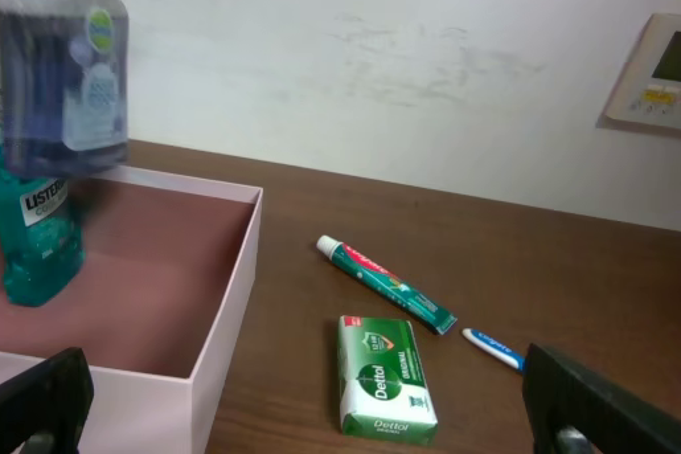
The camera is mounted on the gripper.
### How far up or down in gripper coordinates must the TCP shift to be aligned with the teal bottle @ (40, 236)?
down by 6.7 cm

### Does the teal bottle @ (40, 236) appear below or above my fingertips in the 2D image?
above

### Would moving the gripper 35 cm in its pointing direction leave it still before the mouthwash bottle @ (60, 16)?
nope

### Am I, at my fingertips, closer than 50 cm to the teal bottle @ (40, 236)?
yep

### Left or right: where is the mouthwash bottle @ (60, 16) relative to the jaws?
left

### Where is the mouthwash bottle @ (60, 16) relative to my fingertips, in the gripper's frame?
left by 12.2 cm, then up by 7.3 cm, then forward by 16.8 cm

